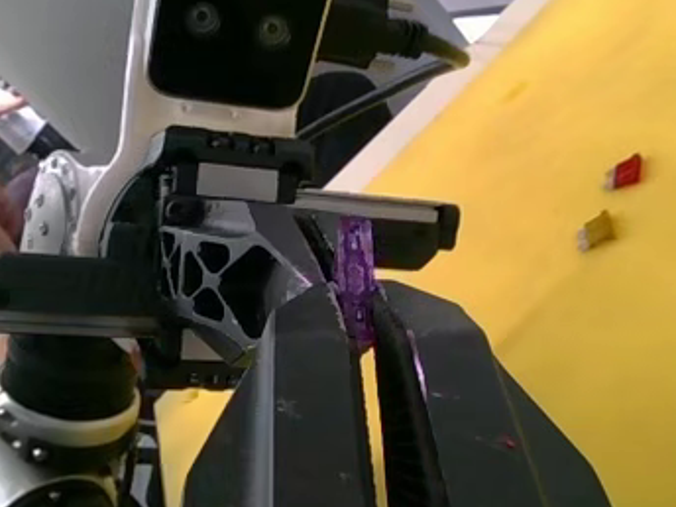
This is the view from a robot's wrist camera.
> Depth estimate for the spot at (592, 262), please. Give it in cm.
Roughly 36.8 centimeters.
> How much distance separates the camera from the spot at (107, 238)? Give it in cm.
Roughly 18.2 centimeters.
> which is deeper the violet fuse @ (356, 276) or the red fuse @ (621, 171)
The red fuse.
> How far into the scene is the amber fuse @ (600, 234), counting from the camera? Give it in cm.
Roughly 37.4 centimeters.
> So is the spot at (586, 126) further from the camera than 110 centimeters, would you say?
No.
